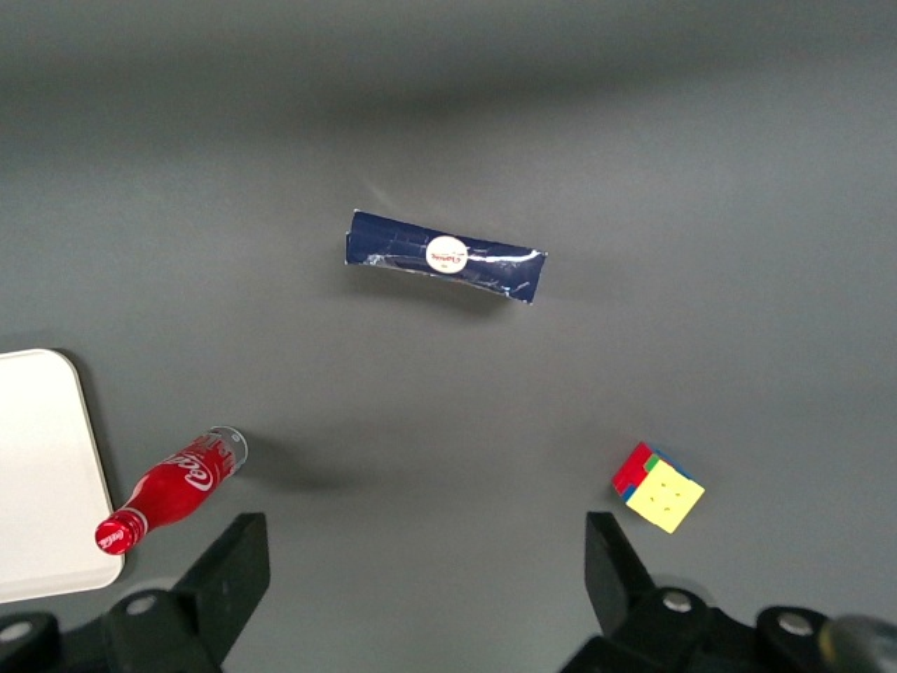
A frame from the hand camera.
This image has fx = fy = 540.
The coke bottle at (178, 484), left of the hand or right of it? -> left
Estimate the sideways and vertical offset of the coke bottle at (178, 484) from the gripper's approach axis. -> left: 22.7 centimeters / down: 11.0 centimeters
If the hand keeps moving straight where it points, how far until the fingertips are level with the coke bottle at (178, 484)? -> 28.9 centimeters
